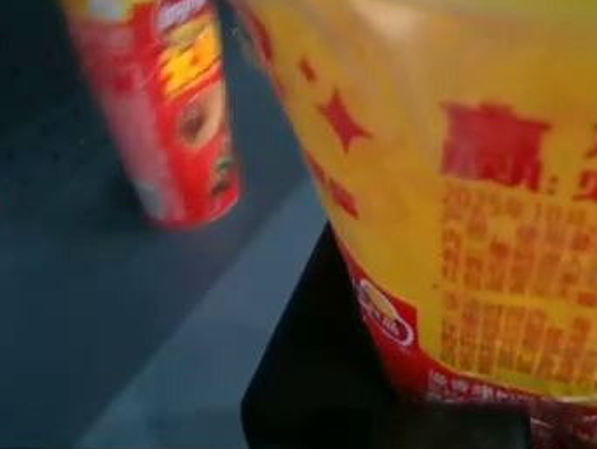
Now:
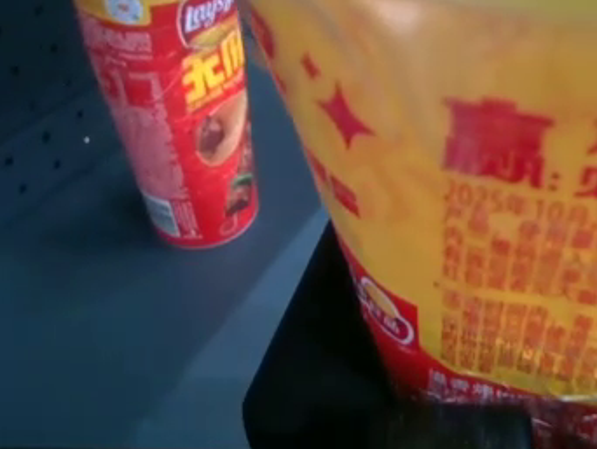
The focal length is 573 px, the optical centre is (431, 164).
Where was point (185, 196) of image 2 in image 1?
[170, 178]
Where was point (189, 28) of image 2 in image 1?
[166, 26]
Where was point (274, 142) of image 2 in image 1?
[257, 136]
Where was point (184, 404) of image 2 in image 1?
[170, 365]
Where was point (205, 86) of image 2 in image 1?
[183, 76]
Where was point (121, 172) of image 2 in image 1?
[114, 164]
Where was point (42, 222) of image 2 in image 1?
[42, 210]
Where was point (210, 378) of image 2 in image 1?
[194, 342]
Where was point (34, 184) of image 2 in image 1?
[34, 175]
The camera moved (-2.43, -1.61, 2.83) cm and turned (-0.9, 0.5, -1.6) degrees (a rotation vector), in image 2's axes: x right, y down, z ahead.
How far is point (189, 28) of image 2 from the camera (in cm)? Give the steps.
Same point in image 1: (166, 26)
Lens distortion: small
Without the rotation = (166, 26) rotated by (0.9, -0.5, 1.6) degrees = (163, 8)
Shift in x = 163 − 189 = -26 px
Pixels from centre = 163 − 431 = -268 px
Depth = (focal length × move right − pixels from centre × move ahead) ÷ shift = (573 × (-2.43) − (-268) × 2.83) ÷ (-26) = (-1392.39 − (-758.44)) ÷ (-26) = -633.95 ÷ (-26) = 24.4 cm
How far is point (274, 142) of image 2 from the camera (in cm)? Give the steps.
Same point in image 1: (257, 136)
Lens distortion: small
Without the rotation = (257, 136) rotated by (0.9, -0.5, 1.6) degrees = (252, 122)
Shift in x = 252 − 274 = -22 px
Pixels from centre = 252 − 431 = -179 px
Depth = (focal length × move right − pixels from centre × move ahead) ÷ shift = (573 × (-2.43) − (-179) × 2.83) ÷ (-22) = (-1392.39 − (-506.57)) ÷ (-22) = -885.82 ÷ (-22) = 40.3 cm
